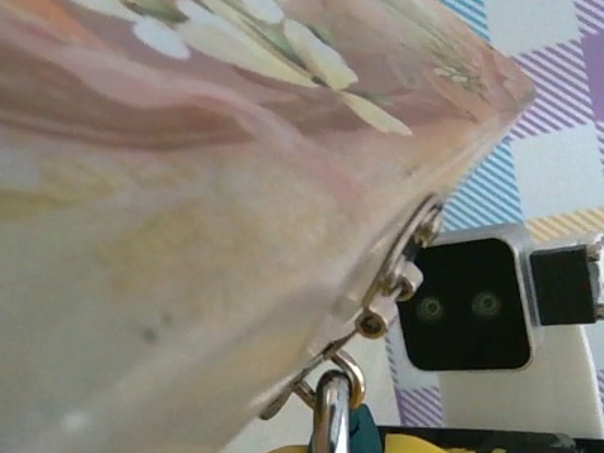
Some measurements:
Input: How far does the surface at (x=508, y=401) lie from the point of view of this shot?
Output: 18.0 centimeters.
Input: How far does the surface at (x=471, y=197) lie from the point of view of this shot?
Output: 65.1 centimeters.
Input: How far does the surface at (x=447, y=354) lie from the point of view of this shot?
Output: 18.3 centimeters.
Input: How far does the surface at (x=420, y=407) lie from the point of view of this shot?
Output: 68.5 centimeters.
Input: How far does the surface at (x=528, y=11) lie from the point of view of this shot?
Output: 61.4 centimeters.
Input: How far does the surface at (x=595, y=305) lie from the point of view of this shot?
Output: 16.8 centimeters.
Input: The surface at (x=580, y=234) is how far from the camera?
Output: 61.0 centimeters.
Input: Find the real distance, not the image one, between the surface at (x=420, y=407) and the surface at (x=447, y=354).
Output: 54.0 centimeters.
